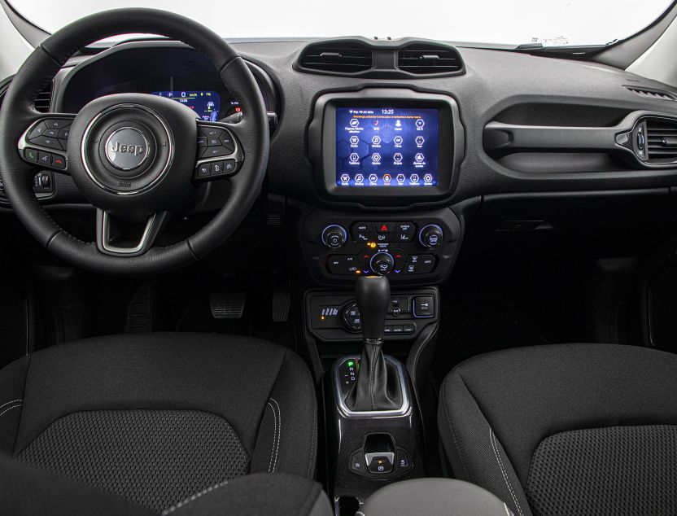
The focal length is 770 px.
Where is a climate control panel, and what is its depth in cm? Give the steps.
Position in the image: (383, 245)
Endpoints: (305, 247), (458, 245)
Apparent size = √((458 − 305)² + (247 − 245)²) = 153 px
Physical size ≈ 25.2 cm
Depth = focal length × physical size ÷ apparent size = 770 × 25.2 ÷ 153 = 126.8 cm
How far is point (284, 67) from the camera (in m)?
1.189
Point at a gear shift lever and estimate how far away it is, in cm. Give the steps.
Position in the image: (372, 359)
Endpoints: (372, 276), (375, 409)
Apparent size = √((375 − 372)² + (409 − 276)²) = 133 px
Physical size ≈ 19.9 cm
Depth = focal length × physical size ÷ apparent size = 770 × 19.9 ÷ 133 = 115.2 cm
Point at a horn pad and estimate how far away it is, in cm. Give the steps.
Position in the image: (134, 154)
Endpoints: (69, 139), (193, 168)
Apparent size = √((193 − 69)² + (168 − 139)²) = 127 px
Physical size ≈ 16.6 cm
Depth = focal length × physical size ÷ apparent size = 770 × 16.6 ÷ 127 = 100.6 cm
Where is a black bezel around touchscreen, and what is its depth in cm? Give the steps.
Position in the image: (385, 99)
Endpoints: (308, 143), (461, 145)
Apparent size = √((461 − 308)² + (145 − 143)²) = 153 px
Physical size ≈ 23.6 cm
Depth = focal length × physical size ÷ apparent size = 770 × 23.6 ÷ 153 = 118.8 cm
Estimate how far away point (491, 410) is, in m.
1.027
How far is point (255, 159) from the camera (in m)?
1.013
